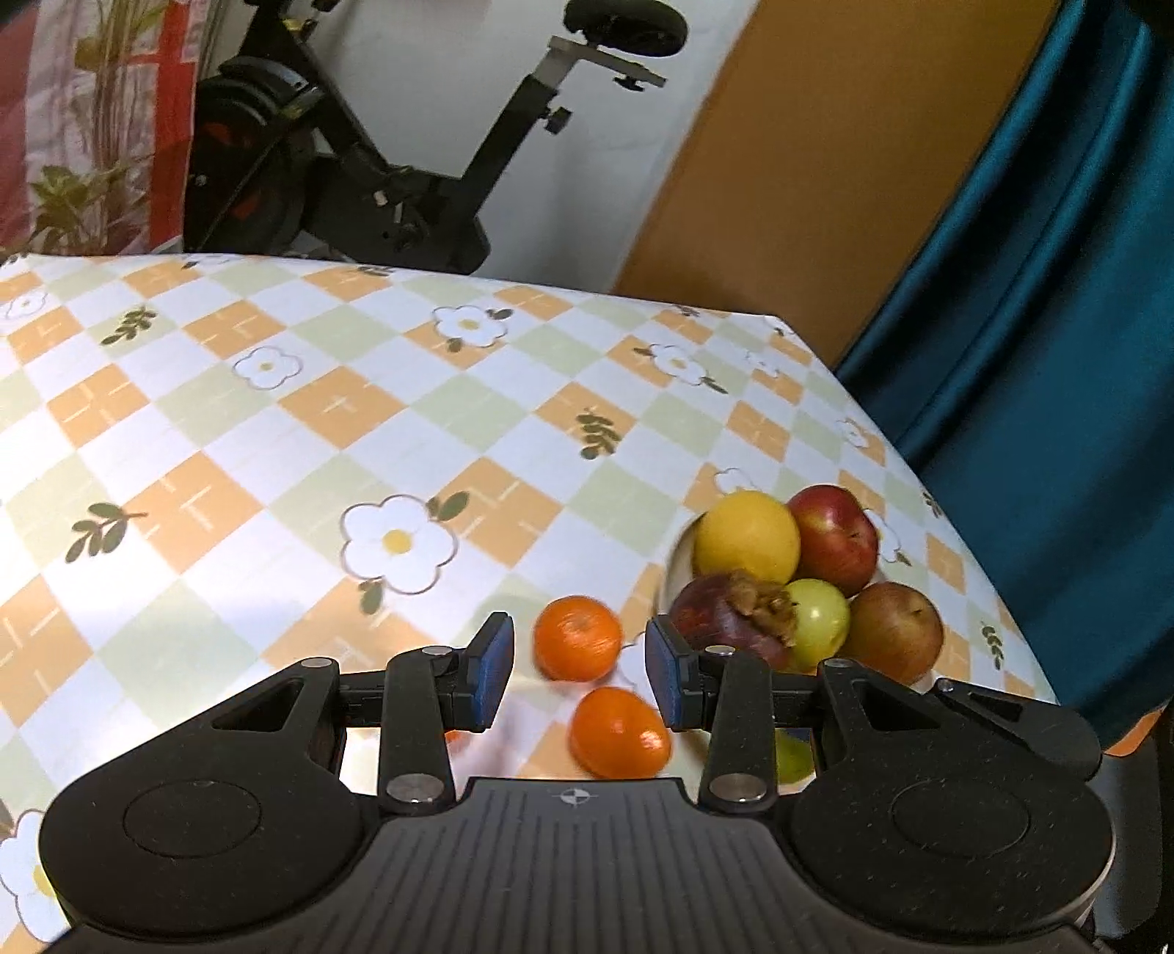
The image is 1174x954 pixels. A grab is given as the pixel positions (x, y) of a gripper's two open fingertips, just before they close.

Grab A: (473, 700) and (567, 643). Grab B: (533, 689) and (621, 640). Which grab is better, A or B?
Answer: B

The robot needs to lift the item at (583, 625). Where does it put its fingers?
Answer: [[516, 608], [624, 691]]

